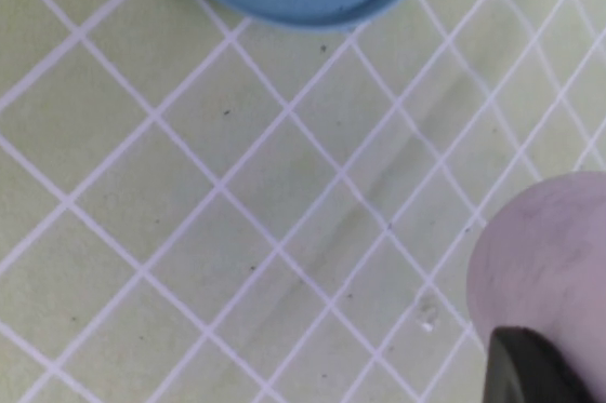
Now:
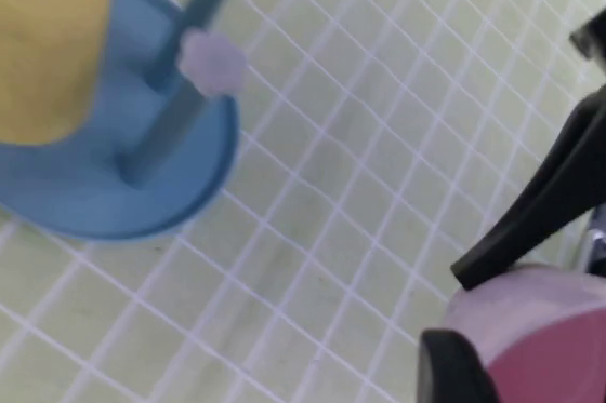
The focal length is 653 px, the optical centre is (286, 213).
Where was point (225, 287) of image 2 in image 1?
[389, 118]
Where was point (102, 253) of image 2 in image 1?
[257, 37]
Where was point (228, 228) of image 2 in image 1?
[408, 39]
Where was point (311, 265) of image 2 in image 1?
[487, 110]
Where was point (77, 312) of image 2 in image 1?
[217, 113]
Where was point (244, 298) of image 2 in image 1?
[406, 137]
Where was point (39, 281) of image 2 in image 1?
[177, 59]
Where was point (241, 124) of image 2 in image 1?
out of view
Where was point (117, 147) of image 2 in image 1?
out of view
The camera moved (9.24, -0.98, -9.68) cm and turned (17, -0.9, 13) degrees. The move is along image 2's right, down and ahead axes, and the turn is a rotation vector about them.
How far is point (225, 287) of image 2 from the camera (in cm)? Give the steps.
Same point in image 1: (389, 118)
Lens distortion: small
Without the rotation = (389, 118) rotated by (-17, 0.9, -13) degrees = (397, 289)
Parallax in x = 397 − 225 = 172 px
Pixels from centre = 397 − 286 = 111 px
Depth = (focal length × move right − pixels from centre × move ahead) / parallax = (653 × 9.24 − 111 × (-9.68)) / 172 = (6033.72 − (-1074.48)) / 172 = 7108.2 / 172 = 41.3 cm
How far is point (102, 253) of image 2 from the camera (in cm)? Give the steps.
Same point in image 1: (257, 37)
Lens distortion: small
Without the rotation = (257, 37) rotated by (-17, 0.9, -13) degrees = (252, 243)
Parallax in x = 252 − 102 = 150 px
Pixels from centre = 252 − 286 = -34 px
Depth = (focal length × move right − pixels from centre × move ahead) / parallax = (653 × 9.24 − (-34) × (-9.68)) / 150 = (6033.72 − 329.12) / 150 = 5704.6 / 150 = 38.0 cm
